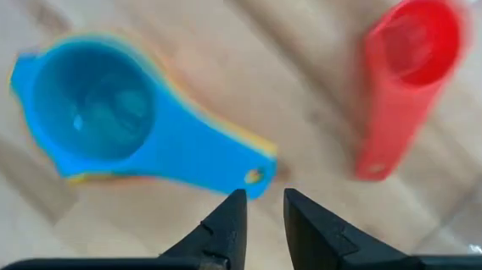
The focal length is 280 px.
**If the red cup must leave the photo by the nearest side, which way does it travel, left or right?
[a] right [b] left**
a

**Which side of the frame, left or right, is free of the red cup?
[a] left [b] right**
a

